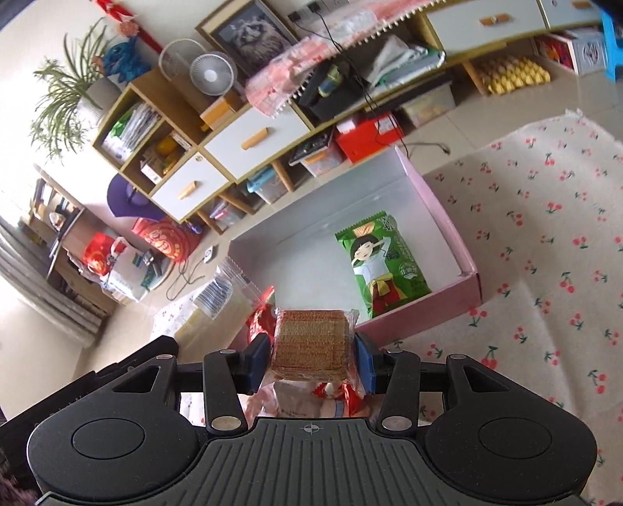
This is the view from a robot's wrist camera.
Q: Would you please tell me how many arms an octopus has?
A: An octopus has eight arms.
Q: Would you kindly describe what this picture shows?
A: A black gripper holds a wrapped brown snack near an open box containing a green packet, on a patterned cloth in a room with a long low cabinet, a plant and assorted household items.
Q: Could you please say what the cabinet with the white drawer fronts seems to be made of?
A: It seems to be made of wood, or a wood-like material.
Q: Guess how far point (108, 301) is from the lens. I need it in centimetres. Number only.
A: 200.0
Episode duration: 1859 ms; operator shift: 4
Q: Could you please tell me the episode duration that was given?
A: 1859 ms
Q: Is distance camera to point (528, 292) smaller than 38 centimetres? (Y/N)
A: Y
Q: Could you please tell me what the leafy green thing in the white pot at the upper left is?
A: It is a potted plant with long, narrow leaves.
